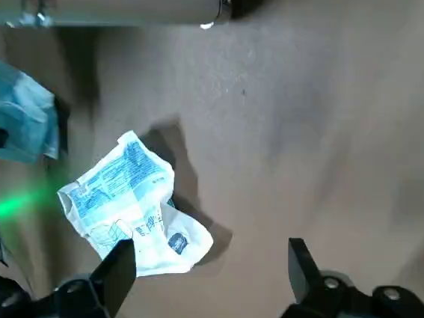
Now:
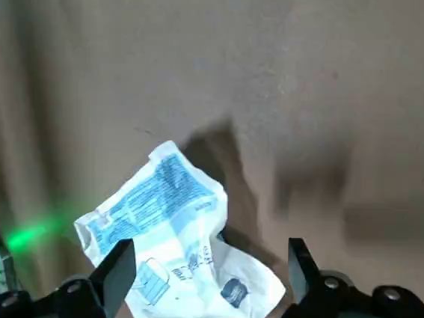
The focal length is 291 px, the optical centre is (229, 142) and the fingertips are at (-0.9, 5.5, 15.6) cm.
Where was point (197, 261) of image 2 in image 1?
[154, 221]
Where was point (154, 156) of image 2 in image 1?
[121, 141]
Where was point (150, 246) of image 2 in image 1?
[118, 210]
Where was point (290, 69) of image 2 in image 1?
[218, 85]
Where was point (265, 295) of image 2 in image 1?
[199, 245]
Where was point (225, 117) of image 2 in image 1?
[175, 114]
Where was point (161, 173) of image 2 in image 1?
[127, 154]
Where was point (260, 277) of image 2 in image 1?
[197, 233]
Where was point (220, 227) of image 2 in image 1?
[169, 195]
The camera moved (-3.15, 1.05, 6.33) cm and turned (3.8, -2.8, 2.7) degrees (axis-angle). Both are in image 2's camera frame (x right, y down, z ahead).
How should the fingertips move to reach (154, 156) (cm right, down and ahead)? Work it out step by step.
In image 1: (121, 141)
Lens distortion: small
Without the rotation = (121, 141) rotated by (-3.8, 2.8, -2.7) degrees = (137, 165)
Parallax in x = 137 - 154 = -17 px
Pixels from centre = 137 - 229 = -92 px
Depth = (focal length * move right - pixels from centre * move ahead) / parallax = (291 * (-3.15) - (-92) * 6.33) / (-17) = (-916.65 - (-582.36)) / (-17) = -334.29 / (-17) = 19.7 cm
Right of the camera = (x - centre x) * depth / focal length = (154 - 229) * 19.7 / 291 = -5.1 cm
Down from the camera = (y - centre y) * depth / focal length = (156 - 142) * 19.7 / 291 = 0.9 cm
Offset = (right, down, depth) - fingertips = (-5.1, 0.9, 19.7) - (-0.9, 5.5, 15.6) = (-4.2, -4.6, 4.1) cm
Between the fingers? no
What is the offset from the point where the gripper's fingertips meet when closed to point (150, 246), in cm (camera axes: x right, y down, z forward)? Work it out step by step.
In image 1: (118, 210)
Lens distortion: small, but there's too little parallax to triangulate reliably
Estimated depth: about 23.3 cm
Right of the camera = (x - centre x) * depth / focal length = (150 - 229) * 23.3 / 291 = -6.3 cm
Down from the camera = (y - centre y) * depth / focal length = (246 - 142) * 23.3 / 291 = 8.3 cm
Offset = (right, down, depth) - fingertips = (-6.3, 8.3, 23.3) - (-0.9, 5.5, 15.6) = (-5.4, 2.8, 7.7) cm
Between the fingers? no
